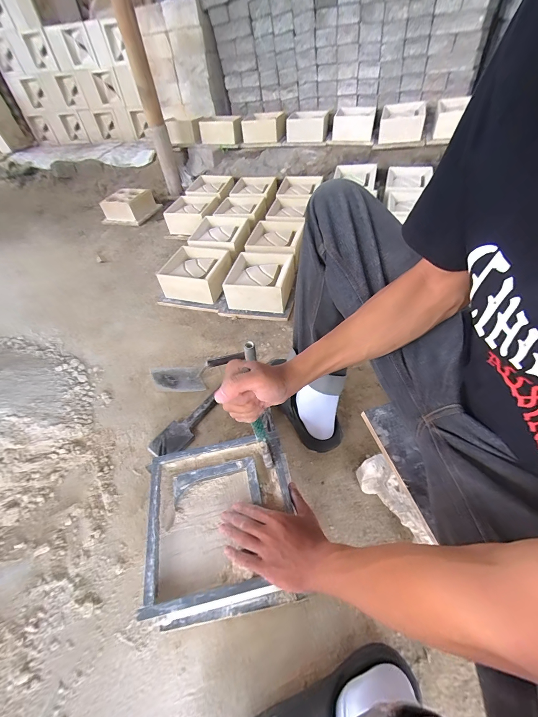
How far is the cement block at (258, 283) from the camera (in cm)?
104.4
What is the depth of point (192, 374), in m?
0.78
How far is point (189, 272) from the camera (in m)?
1.05
